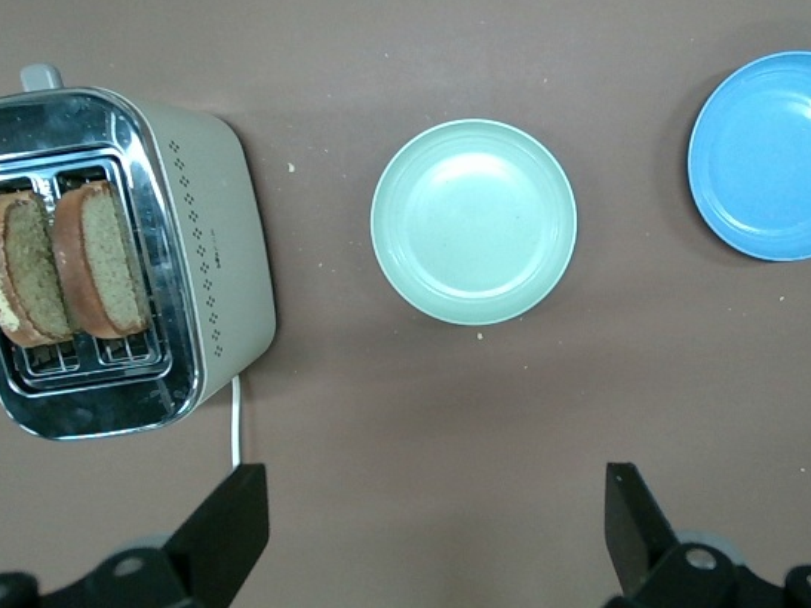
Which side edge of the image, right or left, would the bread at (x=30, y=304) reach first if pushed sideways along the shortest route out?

left

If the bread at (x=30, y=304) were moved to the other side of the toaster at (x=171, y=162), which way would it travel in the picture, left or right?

right

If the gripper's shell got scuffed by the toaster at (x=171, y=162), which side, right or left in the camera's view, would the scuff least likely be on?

right

